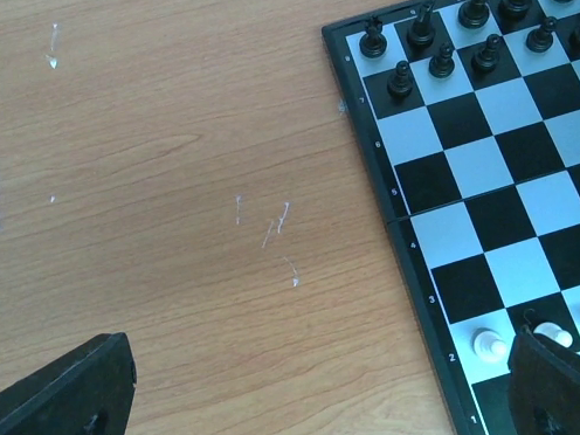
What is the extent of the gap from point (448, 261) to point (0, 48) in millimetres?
363

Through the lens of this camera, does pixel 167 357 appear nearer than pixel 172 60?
Yes

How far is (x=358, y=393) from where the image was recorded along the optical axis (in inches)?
10.22

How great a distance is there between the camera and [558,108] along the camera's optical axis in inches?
10.36

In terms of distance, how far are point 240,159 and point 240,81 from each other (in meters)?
0.06

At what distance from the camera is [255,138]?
1.005 ft

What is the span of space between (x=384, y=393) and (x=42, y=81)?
320mm

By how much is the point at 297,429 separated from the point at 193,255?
120 mm

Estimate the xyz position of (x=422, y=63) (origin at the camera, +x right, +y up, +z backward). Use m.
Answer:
(0.085, 0.099, -0.284)

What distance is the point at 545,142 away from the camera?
10.22 inches

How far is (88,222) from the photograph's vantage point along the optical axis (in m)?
0.31

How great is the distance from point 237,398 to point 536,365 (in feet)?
0.71

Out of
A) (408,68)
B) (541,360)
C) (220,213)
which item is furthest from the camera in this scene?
(220,213)

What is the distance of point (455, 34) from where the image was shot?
0.935 feet

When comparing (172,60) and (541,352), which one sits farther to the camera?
(172,60)

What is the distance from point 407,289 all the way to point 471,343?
4.4 centimetres

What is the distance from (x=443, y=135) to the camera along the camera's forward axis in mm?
271

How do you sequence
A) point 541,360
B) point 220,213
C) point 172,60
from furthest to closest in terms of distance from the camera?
point 172,60
point 220,213
point 541,360

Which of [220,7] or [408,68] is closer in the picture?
[408,68]

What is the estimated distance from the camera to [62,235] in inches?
12.19

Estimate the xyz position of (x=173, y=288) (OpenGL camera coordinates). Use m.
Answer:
(-0.072, -0.044, -0.290)

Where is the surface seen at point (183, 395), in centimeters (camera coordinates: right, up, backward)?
(-6.2, -10.4, -27.4)

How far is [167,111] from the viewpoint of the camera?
0.32 m
